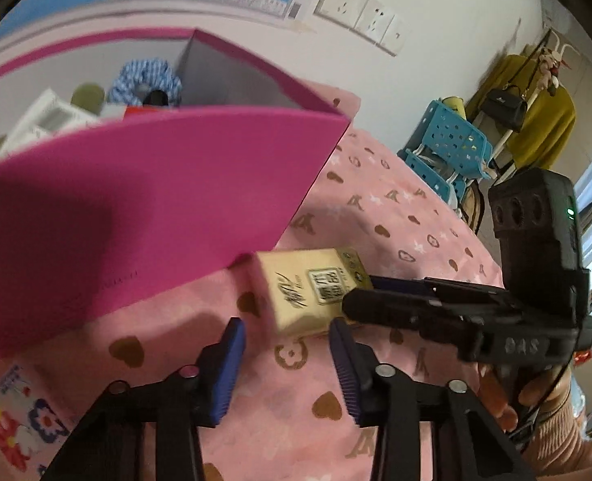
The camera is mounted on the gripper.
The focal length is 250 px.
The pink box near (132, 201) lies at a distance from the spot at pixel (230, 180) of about 39 millimetres.
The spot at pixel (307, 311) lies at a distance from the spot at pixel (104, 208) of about 107 millimetres.
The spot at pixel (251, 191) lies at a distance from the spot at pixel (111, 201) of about 60 millimetres.
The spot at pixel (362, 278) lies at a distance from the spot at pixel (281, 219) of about 65 millimetres.
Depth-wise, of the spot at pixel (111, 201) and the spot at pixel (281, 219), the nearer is the spot at pixel (111, 201).
